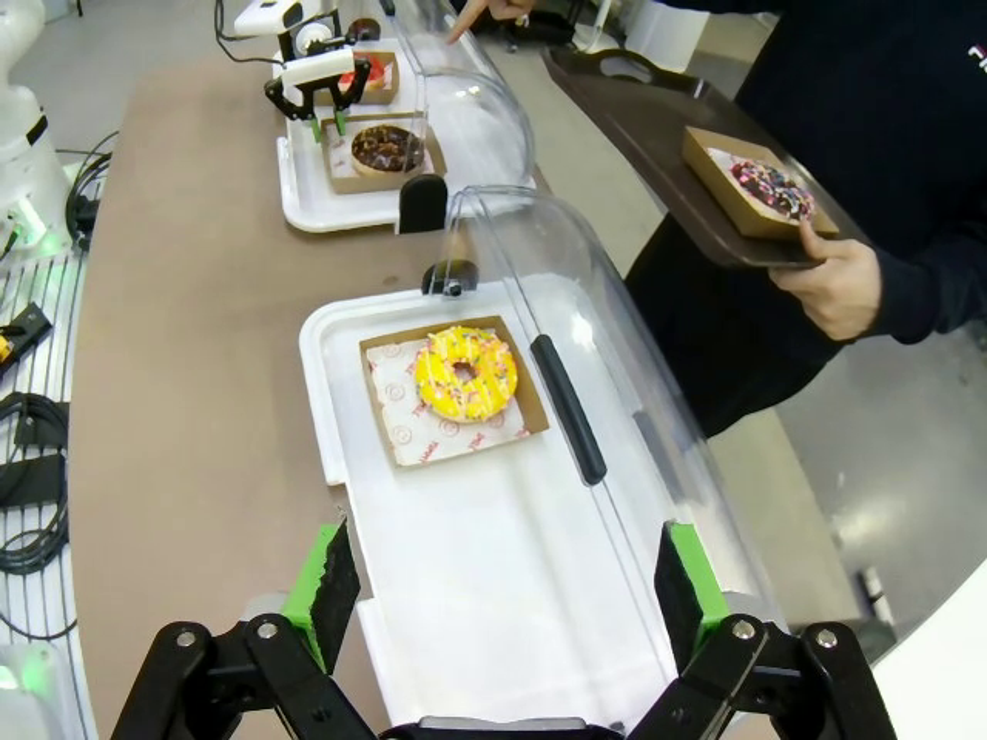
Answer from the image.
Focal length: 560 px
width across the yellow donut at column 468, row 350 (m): 0.092
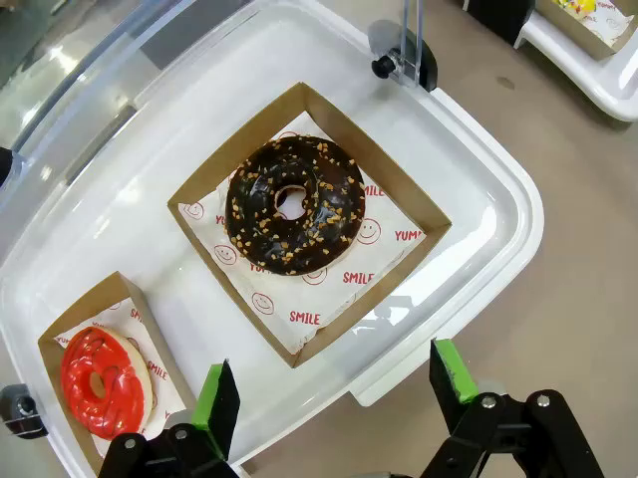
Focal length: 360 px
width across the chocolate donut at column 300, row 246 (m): 0.089
